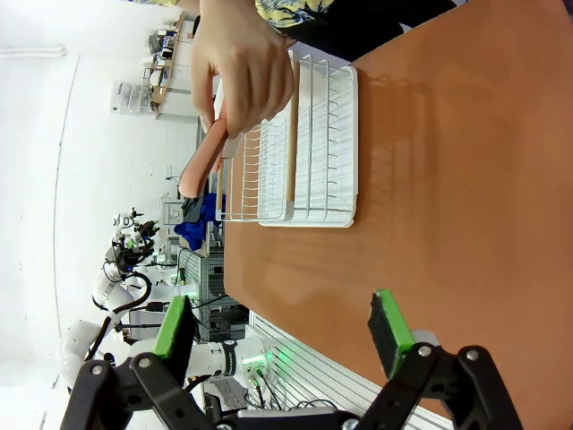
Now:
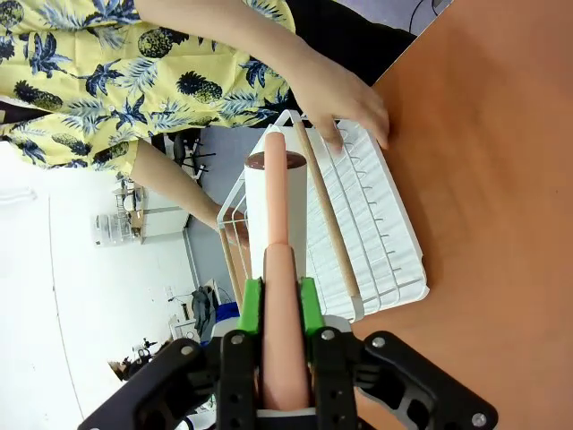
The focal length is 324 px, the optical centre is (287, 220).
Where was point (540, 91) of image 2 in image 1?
[482, 106]
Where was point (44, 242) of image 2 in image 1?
[63, 98]
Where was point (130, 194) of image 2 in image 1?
[158, 70]
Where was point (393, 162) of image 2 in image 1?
[363, 117]
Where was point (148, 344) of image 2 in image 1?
[135, 214]
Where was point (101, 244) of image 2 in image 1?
[118, 110]
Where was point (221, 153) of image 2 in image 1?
hidden
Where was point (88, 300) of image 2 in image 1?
[90, 161]
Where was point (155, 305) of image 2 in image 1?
[152, 180]
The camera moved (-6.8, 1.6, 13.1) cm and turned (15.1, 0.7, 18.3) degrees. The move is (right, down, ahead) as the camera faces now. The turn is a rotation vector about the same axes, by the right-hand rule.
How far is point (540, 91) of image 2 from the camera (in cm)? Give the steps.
Match in image 1: (482, 106)
Lens distortion: too large to triangulate
Depth by eye: about 24.8 cm
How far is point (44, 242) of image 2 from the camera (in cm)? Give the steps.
Match in image 1: (63, 98)
Lens distortion: too large to triangulate
Depth by eye: about 427.6 cm
